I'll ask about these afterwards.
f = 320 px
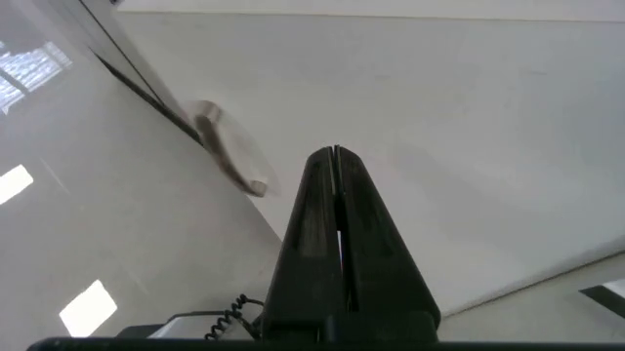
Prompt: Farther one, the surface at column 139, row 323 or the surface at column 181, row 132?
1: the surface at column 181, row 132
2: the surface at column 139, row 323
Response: 1

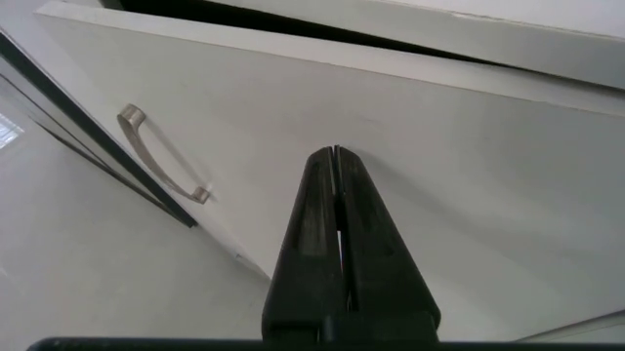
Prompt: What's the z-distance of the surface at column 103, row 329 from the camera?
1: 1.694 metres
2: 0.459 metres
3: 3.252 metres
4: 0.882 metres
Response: 4

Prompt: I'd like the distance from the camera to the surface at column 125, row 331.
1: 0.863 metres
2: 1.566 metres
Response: 1

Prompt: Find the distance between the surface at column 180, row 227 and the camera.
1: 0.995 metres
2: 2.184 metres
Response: 1

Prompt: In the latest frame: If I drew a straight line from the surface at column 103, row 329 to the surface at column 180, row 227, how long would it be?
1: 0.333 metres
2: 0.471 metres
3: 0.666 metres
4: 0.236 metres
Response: 1

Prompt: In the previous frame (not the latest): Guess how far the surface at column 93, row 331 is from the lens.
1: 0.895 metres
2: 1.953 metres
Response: 1

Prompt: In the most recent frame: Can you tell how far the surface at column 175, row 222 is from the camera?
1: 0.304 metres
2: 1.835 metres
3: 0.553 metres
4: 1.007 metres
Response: 4

